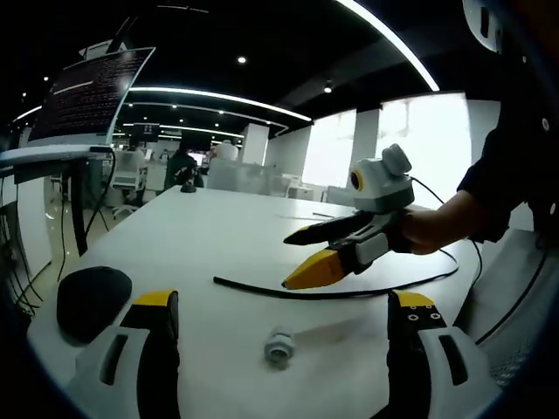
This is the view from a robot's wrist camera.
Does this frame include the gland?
Yes

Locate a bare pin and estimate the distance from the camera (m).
There isn't a bare pin in this view.

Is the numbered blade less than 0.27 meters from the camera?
I can't see the numbered blade here.

